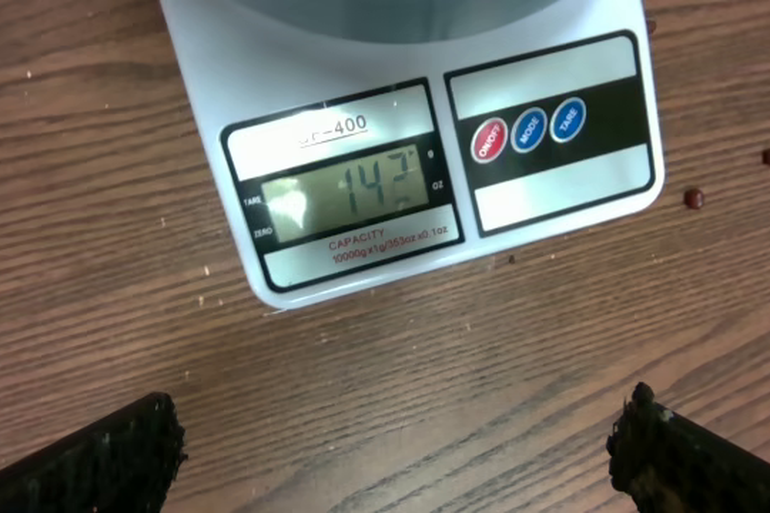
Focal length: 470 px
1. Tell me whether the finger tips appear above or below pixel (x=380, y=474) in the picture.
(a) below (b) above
b
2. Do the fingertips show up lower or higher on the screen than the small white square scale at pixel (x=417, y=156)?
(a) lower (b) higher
a
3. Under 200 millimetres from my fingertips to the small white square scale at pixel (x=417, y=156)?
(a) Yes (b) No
a
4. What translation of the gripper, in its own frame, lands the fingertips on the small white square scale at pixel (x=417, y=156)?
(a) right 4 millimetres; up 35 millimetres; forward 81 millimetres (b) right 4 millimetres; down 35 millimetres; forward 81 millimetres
a
